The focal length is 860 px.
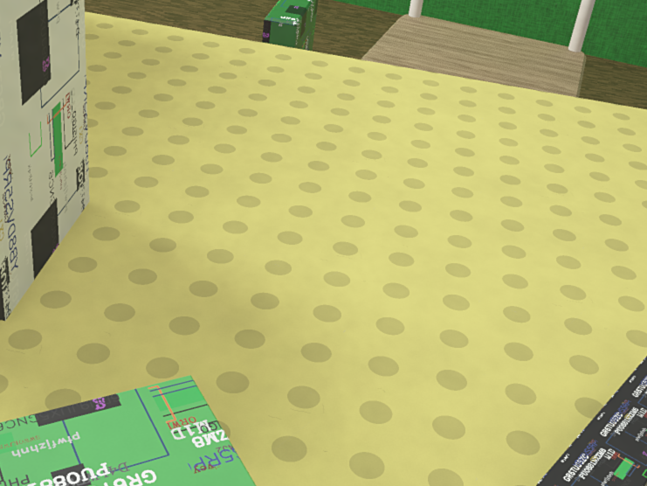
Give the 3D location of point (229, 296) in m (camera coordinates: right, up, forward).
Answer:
(-0.072, -0.041, 0.651)

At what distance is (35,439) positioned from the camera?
0.280 meters

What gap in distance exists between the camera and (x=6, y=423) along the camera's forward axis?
285 millimetres

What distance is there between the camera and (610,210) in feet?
2.798

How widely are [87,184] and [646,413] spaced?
475 millimetres

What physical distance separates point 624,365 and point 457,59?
1.268 metres

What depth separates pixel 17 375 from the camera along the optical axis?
1.804 feet

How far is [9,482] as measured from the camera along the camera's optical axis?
26.4 centimetres

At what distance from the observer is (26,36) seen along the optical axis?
554 mm

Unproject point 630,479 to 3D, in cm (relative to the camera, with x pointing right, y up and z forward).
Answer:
(17.3, -13.3, 48.3)

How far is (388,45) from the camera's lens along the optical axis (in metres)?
1.833

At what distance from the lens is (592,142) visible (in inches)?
39.14

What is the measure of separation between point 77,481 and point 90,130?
0.643m

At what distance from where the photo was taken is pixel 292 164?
2.798 feet

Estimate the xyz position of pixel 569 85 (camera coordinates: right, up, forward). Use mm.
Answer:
(504, 323, 1755)

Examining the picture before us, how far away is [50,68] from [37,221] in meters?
0.111
